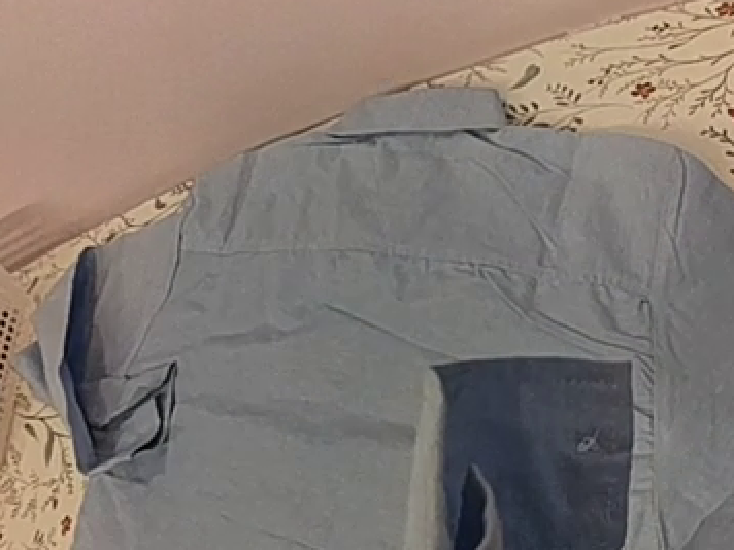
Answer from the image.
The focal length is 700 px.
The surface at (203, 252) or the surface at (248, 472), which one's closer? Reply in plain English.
I'd say the surface at (248, 472).
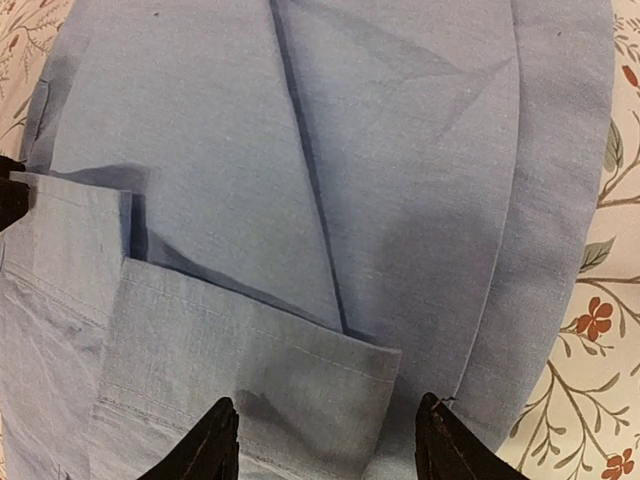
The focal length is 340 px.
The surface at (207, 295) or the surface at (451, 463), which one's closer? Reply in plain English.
I'd say the surface at (451, 463).
